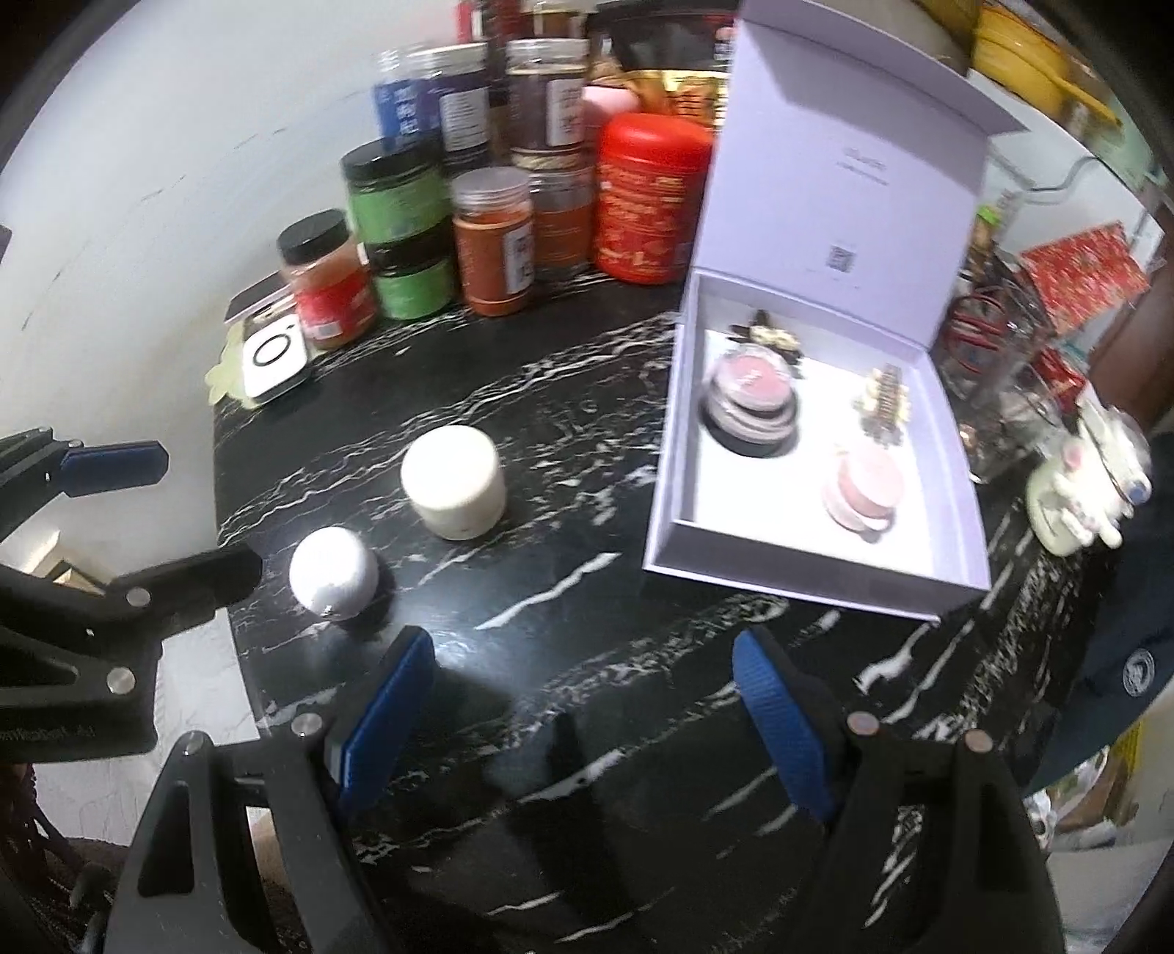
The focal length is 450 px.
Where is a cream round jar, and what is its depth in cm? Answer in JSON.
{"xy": [453, 481], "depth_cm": 22.5}
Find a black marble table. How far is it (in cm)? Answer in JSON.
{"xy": [557, 410], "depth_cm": 31.1}
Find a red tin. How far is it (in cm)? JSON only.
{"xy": [650, 197], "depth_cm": 30.0}
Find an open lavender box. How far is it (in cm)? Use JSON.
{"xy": [821, 439], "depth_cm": 30.8}
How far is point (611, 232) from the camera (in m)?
0.346
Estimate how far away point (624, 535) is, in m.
0.269
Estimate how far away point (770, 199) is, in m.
0.256
